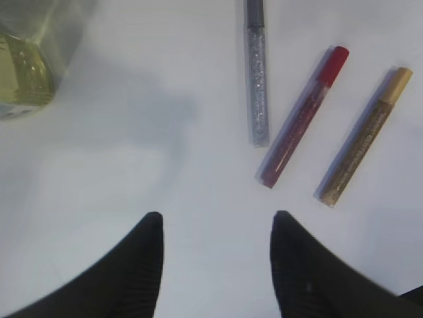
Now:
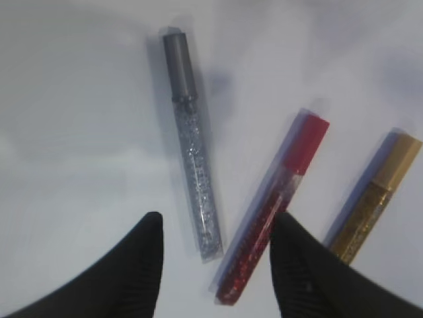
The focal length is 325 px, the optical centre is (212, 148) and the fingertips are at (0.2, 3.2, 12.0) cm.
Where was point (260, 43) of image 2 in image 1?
out of view
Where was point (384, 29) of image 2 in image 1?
out of view
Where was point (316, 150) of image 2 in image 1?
[340, 69]
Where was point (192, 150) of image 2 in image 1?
[256, 59]
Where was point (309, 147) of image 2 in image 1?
[336, 66]
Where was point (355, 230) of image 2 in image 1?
[366, 133]
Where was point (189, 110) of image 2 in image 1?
[258, 32]
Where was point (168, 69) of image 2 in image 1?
[247, 7]
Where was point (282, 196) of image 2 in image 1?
[315, 101]
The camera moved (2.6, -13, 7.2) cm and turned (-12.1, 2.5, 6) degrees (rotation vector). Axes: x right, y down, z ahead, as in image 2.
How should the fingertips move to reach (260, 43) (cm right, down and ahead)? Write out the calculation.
Same point in image 1: out of view, so can't triangulate
Depth ≈ 17.0 cm
Right of the camera = (x - centre x) * depth / focal length = (260 - 212) * 17.0 / 325 = 2.5 cm
Down from the camera = (y - centre y) * depth / focal length = (43 - 148) * 17.0 / 325 = -5.5 cm
From the fingertips = (right, down, depth) - fingertips = (2.5, -5.5, 17.0) - (0.2, 3.2, 12.0) = (2.3, -8.7, 5.0) cm
Would closing now pinch that exact spot? no
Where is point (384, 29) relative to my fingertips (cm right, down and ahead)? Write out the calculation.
Same point in image 1: out of view, so can't triangulate
Depth ≈ 17.2 cm
Right of the camera = (x - centre x) * depth / focal length = (384 - 212) * 17.2 / 325 = 9.1 cm
Down from the camera = (y - centre y) * depth / focal length = (29 - 148) * 17.2 / 325 = -6.3 cm
From the fingertips = (right, down, depth) - fingertips = (9.1, -6.3, 17.2) - (0.2, 3.2, 12.0) = (8.9, -9.5, 5.2) cm
Would closing now pinch that exact spot? no
